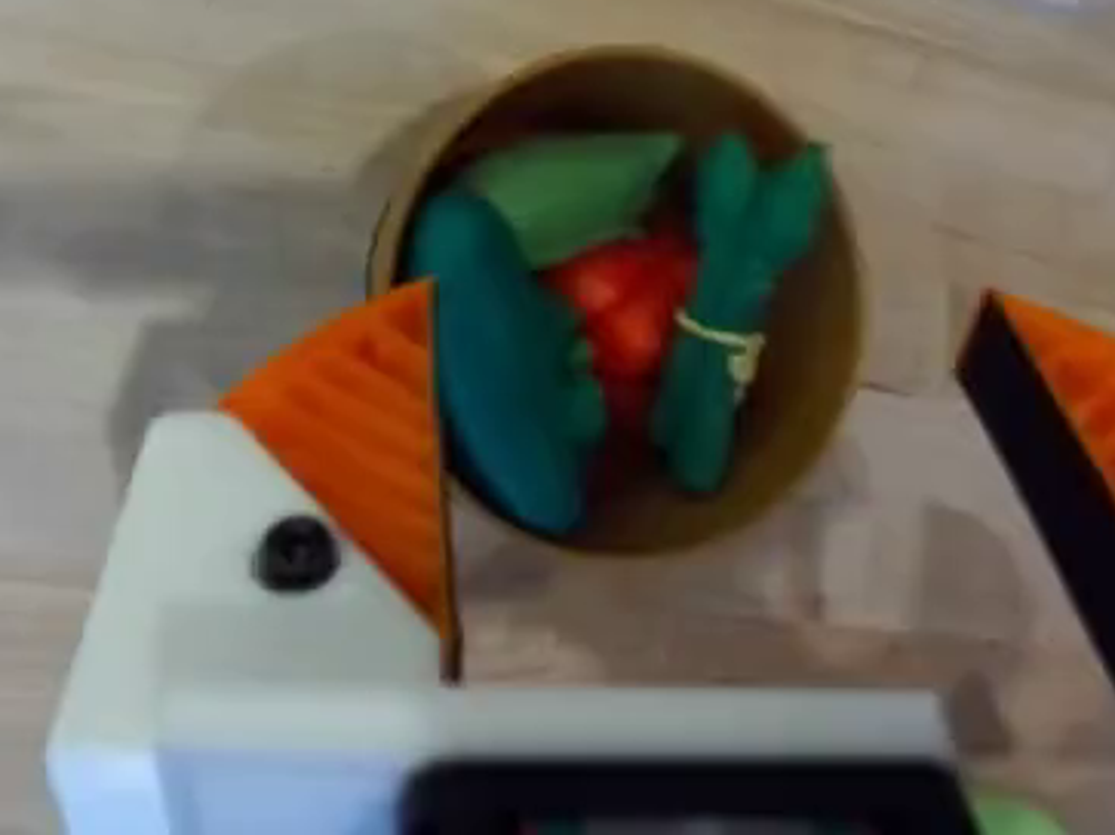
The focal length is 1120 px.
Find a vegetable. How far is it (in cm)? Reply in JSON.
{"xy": [505, 369], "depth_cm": 27.8}
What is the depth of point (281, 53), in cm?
36.5
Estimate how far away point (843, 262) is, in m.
0.312
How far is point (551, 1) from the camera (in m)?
0.393
